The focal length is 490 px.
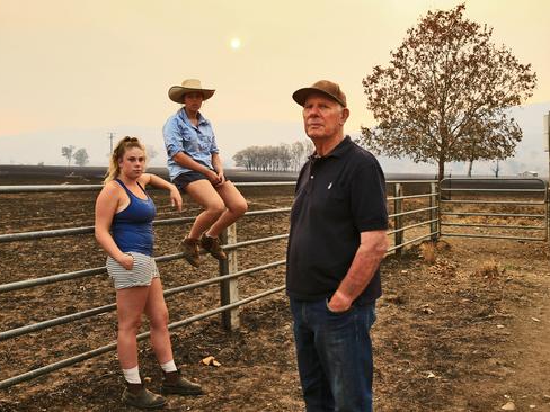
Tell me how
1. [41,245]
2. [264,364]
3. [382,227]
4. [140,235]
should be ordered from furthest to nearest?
[41,245] > [264,364] > [140,235] > [382,227]

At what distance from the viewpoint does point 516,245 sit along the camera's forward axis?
10953 millimetres

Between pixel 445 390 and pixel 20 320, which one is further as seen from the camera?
pixel 20 320

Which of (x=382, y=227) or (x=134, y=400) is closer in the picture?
(x=382, y=227)

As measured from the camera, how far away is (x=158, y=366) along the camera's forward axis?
168 inches

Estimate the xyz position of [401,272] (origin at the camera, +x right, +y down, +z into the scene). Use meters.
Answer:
(2.12, 1.12, 8.13)

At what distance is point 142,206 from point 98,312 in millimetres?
961

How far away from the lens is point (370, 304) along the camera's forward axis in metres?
2.26

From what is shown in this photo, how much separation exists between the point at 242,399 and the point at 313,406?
4.25 ft

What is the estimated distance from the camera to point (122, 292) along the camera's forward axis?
335 cm

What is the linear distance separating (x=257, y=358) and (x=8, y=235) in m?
2.32

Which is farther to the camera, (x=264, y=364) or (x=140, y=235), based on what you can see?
(x=264, y=364)

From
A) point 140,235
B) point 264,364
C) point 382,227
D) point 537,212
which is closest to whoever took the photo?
point 382,227

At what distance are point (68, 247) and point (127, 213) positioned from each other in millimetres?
8096

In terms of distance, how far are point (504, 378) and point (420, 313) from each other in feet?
6.29

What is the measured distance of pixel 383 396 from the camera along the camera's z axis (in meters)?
3.68

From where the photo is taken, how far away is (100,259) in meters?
9.28

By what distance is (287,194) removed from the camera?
110 feet

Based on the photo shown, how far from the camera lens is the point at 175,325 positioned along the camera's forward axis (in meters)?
4.31

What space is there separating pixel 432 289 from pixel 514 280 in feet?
4.82

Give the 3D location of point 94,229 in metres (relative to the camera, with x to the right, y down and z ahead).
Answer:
(-1.28, 0.16, 3.54)

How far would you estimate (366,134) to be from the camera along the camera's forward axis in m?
25.7

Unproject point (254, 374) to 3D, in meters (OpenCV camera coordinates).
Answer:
(-0.17, 1.41, 4.12)
